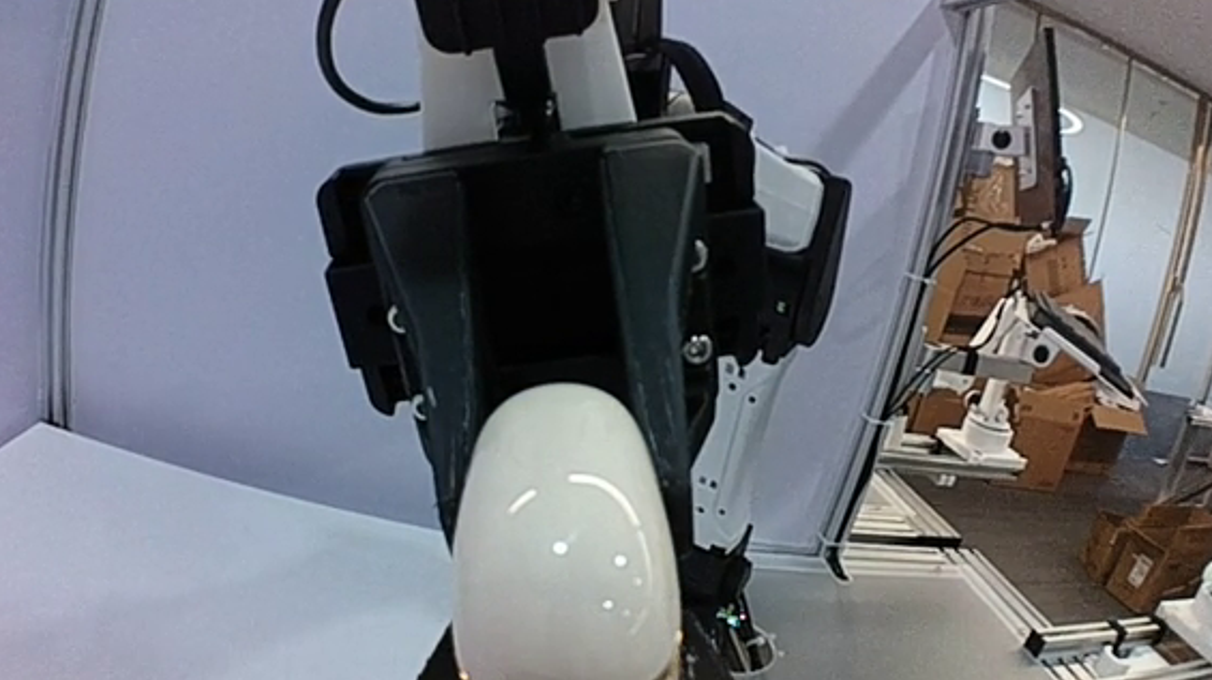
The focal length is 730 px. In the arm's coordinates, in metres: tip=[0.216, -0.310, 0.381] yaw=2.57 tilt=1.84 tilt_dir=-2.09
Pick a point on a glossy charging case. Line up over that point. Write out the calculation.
Glossy charging case: at (565, 588)
Where the gripper would land: below the image
Gap right in the image ≈ -0.007 m
Gap up in the image ≈ -0.027 m, after correcting for the viewing angle (in raw pixels, the point is above the landing spot)
Image right, in the arm's axes = (cos(yaw), sin(yaw)) = (cos(2.57), sin(2.57)) = (-0.841, 0.541)
Image up, in the arm's axes = (-sin(yaw), cos(yaw)) = (-0.541, -0.841)
Move = gap right × image right + gap up × image up = -0.007 × (-0.841, 0.541) + (-0.027) × (-0.541, -0.841) = (0.020, 0.019) m
New position = tip + move = (0.216, -0.310) + (0.020, 0.019) = (0.236, -0.291) m
Length of the move = √(0.020² + 0.019²) = 0.028 m
Already lined up (within 0.02 m)? 0.028 ≥ 0.02, so no
